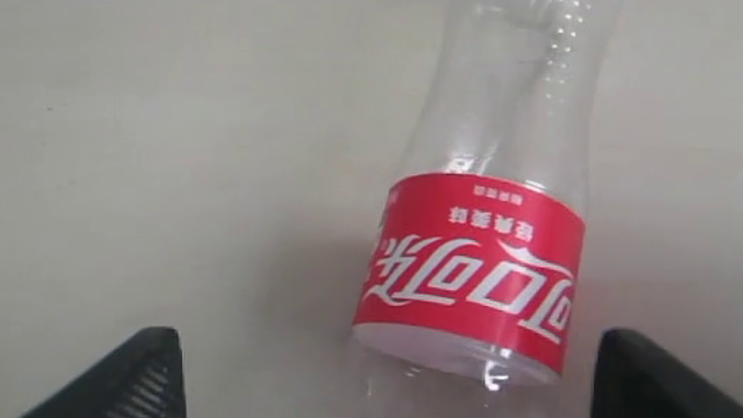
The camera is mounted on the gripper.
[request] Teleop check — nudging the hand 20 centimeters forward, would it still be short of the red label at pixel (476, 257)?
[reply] Nope.
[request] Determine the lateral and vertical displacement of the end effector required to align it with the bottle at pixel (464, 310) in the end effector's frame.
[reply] Right: 2.0 centimeters, then down: 2.3 centimeters.
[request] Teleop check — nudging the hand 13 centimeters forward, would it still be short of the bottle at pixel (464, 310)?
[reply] Nope.
